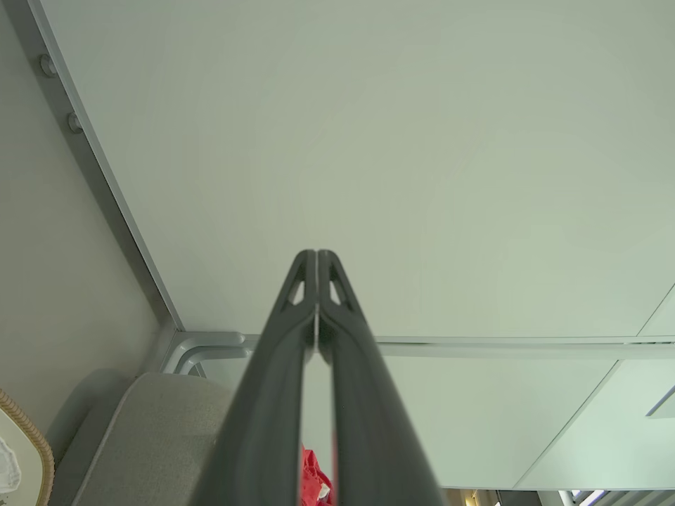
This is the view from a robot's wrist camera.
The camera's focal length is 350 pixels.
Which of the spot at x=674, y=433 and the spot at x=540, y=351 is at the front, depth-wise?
spot at x=540, y=351

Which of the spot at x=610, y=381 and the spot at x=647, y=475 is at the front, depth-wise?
spot at x=610, y=381

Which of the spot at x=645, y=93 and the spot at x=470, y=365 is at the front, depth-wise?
spot at x=645, y=93

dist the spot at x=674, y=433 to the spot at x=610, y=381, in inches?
15.2

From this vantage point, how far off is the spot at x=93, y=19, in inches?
17.2

